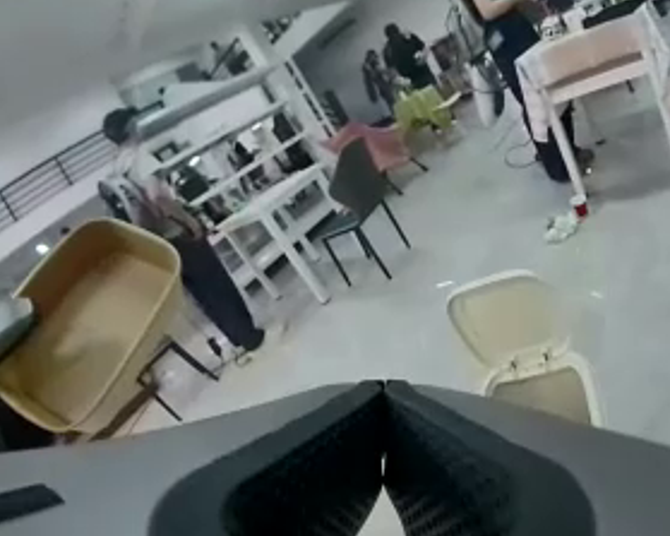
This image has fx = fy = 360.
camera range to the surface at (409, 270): 2.07 m
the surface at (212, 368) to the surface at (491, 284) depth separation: 1.99 m
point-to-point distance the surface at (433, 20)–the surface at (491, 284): 5.24 m
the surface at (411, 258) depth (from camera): 2.16 m
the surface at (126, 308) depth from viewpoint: 0.30 m
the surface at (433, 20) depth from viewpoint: 4.26 m
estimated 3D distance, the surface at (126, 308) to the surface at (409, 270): 1.87 m
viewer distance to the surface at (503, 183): 2.22 m
